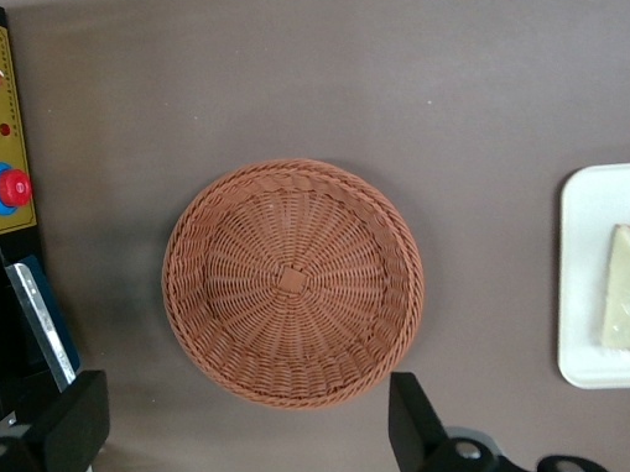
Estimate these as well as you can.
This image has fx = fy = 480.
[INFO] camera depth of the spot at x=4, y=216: 50.6 centimeters
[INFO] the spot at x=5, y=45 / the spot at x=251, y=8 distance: 28.5 centimeters
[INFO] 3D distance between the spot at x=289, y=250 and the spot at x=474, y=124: 25.2 centimeters
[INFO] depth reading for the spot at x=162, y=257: 59.0 centimeters
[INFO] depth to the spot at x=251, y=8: 52.3 centimeters
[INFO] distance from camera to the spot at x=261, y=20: 52.5 centimeters
